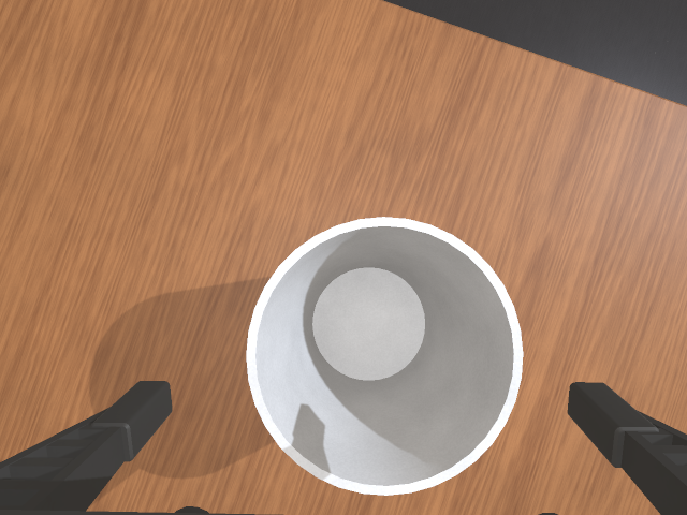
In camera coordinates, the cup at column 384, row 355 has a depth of 8.3 inches.
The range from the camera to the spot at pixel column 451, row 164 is 8.5 inches.
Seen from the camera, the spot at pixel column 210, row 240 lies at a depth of 8.5 inches.
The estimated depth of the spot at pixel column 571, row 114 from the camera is 8.6 inches.
